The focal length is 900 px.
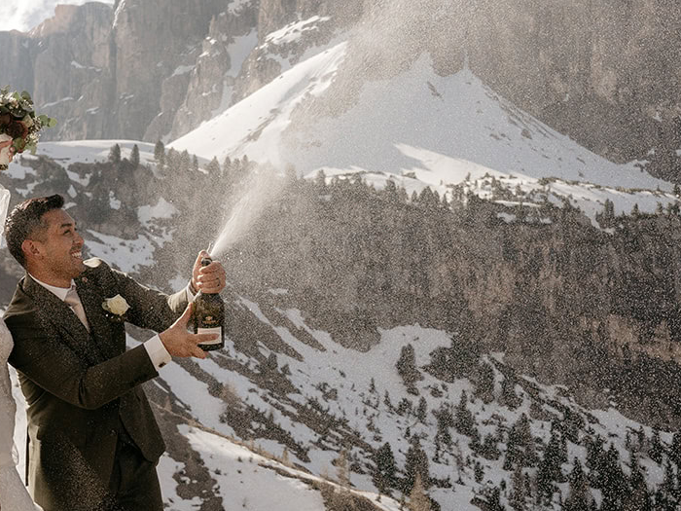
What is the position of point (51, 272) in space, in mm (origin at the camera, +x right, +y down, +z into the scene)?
(-2324, 131, 7369)

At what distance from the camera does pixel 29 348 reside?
280 inches

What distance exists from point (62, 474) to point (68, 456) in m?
0.15

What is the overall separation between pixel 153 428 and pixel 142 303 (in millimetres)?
1086

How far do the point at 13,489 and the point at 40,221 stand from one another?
2101 millimetres

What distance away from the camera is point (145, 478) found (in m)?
7.60

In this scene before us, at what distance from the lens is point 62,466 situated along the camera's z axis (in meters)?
7.24

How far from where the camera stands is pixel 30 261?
7415 millimetres

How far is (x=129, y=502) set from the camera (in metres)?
7.53

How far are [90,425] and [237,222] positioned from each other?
7.90 m

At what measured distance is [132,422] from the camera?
7.37m

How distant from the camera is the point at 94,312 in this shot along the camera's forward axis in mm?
7614

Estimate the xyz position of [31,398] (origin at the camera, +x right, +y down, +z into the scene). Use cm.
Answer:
(-252, 117, 750)

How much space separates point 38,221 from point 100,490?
2203mm

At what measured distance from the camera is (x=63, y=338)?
7.27 metres

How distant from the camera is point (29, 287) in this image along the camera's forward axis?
7366mm

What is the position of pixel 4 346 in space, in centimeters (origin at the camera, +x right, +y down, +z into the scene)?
(-262, 70, 717)

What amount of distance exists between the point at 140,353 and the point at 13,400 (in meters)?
1.39
